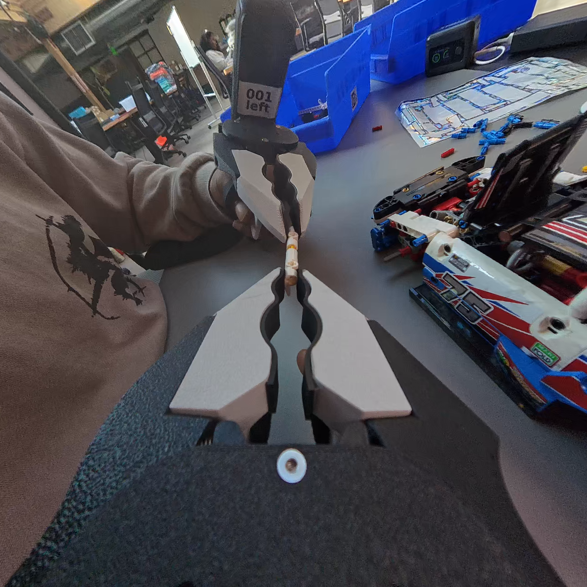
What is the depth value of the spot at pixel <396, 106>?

It's about 44.5 centimetres away.

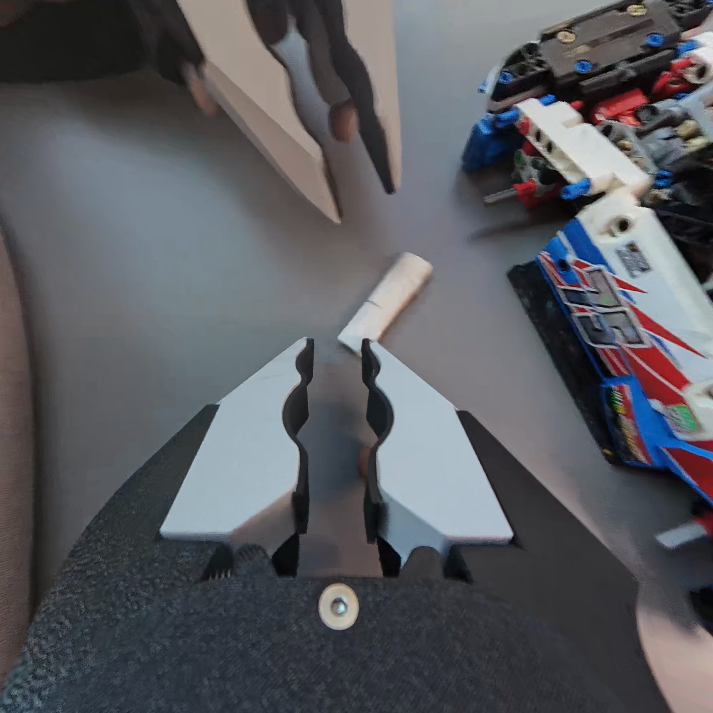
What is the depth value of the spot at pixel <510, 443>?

It's about 15.3 centimetres away.

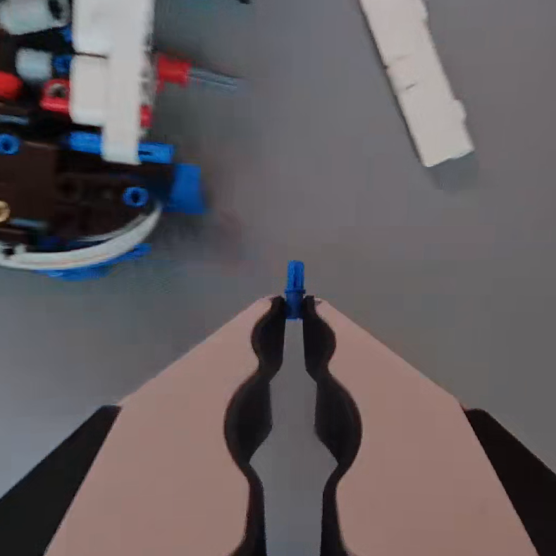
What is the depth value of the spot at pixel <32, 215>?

It's about 14.2 centimetres away.

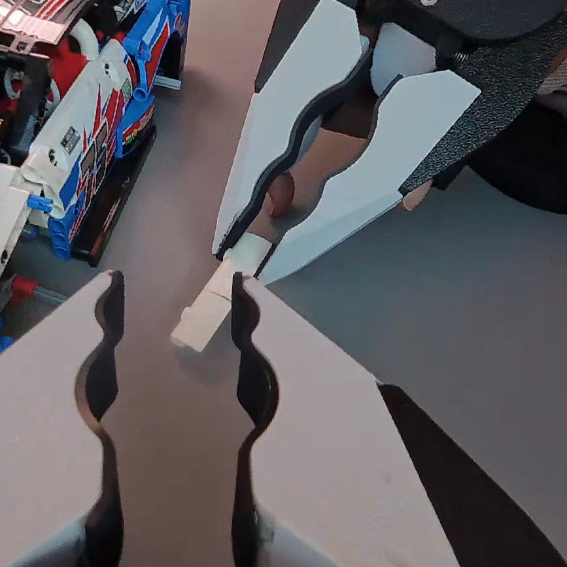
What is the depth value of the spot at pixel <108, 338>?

It's about 10.0 centimetres away.

